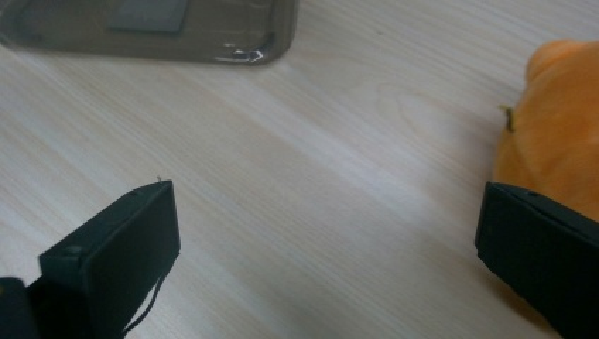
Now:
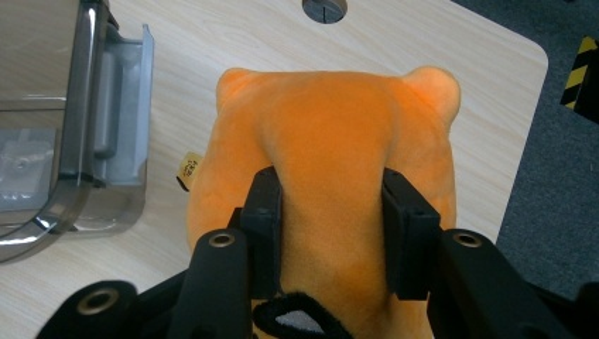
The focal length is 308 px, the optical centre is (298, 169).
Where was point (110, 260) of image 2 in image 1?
[243, 96]
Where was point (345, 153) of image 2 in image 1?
out of view
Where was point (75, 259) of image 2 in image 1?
[200, 88]
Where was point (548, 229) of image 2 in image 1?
out of view
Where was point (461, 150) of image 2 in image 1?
out of view
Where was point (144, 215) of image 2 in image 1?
[288, 56]
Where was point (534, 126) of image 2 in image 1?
out of view
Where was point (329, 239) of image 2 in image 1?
out of view
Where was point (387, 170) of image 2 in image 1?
out of view
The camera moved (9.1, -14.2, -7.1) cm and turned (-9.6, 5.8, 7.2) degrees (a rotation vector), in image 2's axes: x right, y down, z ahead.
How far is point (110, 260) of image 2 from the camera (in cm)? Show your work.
In image 1: (243, 96)
Lens distortion: small
Corrected for the turn = (243, 96) rotated by (9.6, -5.8, -7.2) degrees = (193, 46)
Disparity in y = 46 - 260 = -214 px
Pixels from centre = 46 - 169 = -123 px
Depth = (focal length × move down - pixels from centre × move ahead) / disparity = (308 × (-14.2) - (-123) × (-7.1)) / (-214) = (-4373.6 - 873.3) / (-214) = -5246.9 / (-214) = 24.5 cm
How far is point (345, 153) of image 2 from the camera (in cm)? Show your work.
In image 1: out of view, so can't triangulate
Depth ≈ 8.6 cm
